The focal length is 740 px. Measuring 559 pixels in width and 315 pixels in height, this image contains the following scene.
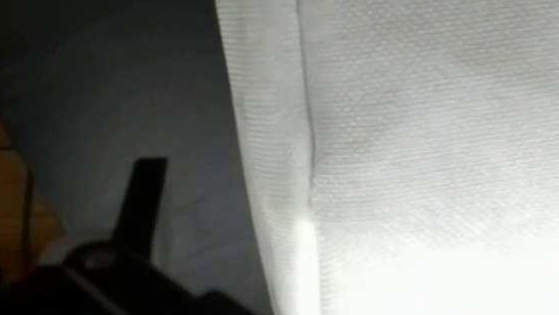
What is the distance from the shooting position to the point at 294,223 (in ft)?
0.686

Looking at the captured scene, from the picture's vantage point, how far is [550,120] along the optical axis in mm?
204

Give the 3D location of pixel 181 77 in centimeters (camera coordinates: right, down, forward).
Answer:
(-7.3, -5.9, 54.0)

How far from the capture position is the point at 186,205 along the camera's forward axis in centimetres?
57.7

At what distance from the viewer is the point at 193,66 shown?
1.764ft

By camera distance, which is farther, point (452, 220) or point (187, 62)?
point (187, 62)

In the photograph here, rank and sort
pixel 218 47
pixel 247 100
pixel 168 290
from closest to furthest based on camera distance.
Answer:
pixel 168 290
pixel 247 100
pixel 218 47

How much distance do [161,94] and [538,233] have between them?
37.3cm

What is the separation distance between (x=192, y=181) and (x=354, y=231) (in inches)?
14.65

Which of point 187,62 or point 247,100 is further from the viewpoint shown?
point 187,62

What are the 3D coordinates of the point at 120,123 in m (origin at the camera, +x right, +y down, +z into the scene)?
(-0.120, -0.026, 0.548)

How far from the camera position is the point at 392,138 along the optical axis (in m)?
0.202

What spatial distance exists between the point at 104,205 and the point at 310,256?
38.6cm

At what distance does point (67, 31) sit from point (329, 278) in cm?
36.8

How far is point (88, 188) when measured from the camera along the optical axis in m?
0.565

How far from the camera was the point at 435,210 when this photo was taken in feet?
0.685

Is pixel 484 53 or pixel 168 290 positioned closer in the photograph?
pixel 168 290

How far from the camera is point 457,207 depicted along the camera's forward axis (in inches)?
8.21

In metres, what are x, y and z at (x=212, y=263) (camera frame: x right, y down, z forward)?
(-0.054, 0.084, 0.594)

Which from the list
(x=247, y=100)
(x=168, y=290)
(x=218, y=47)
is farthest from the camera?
(x=218, y=47)

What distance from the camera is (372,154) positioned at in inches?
8.00

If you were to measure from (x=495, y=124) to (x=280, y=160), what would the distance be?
0.192 feet

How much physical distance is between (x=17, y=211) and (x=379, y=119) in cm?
94.6
